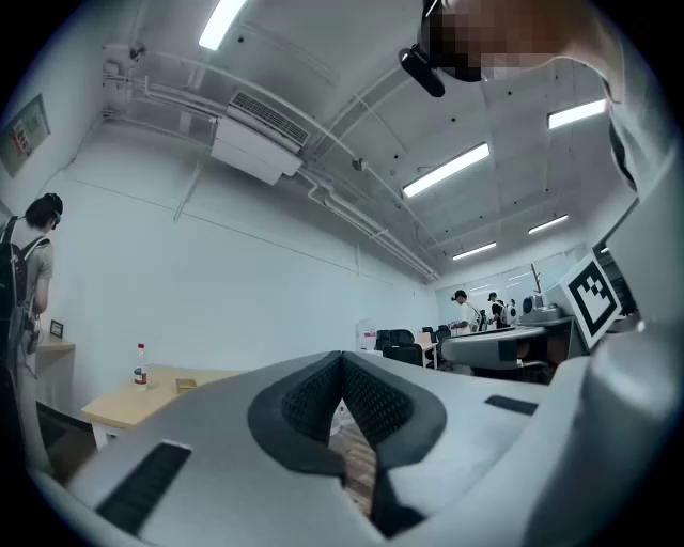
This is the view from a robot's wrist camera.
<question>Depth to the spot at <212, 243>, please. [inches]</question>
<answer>Somewhere near 54.1 in.</answer>
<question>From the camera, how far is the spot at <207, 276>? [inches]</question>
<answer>50.5 in, roughly.</answer>
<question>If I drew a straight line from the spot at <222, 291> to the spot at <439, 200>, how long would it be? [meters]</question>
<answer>Around 4.450 m, point to point.</answer>
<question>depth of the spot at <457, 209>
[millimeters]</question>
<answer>That's 3552 mm.</answer>
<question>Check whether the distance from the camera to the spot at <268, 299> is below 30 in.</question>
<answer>no</answer>
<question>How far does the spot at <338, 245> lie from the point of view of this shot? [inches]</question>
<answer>The depth is 109.5 in.</answer>
